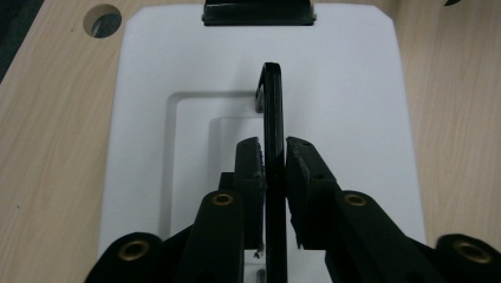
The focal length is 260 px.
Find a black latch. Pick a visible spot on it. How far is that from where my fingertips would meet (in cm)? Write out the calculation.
Where the fingertips would meet: at (272, 158), depth ≈ 11.4 cm
Black latch: at (225, 12), depth ≈ 14.8 cm
Forward = object depth - fingertip depth = 14.8 - 11.4 = 3.4 cm
Right of the fingertips ≈ -2.4 cm
Down from the fingertips ≈ -8.2 cm
Straight-line distance = √(forward² + right² + down²) = √(3.4² + (-2.4)² + (-8.2)²) = 9.2 cm
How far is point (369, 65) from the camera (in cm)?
14.3
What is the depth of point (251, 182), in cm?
7.7
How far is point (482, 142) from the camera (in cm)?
29.0
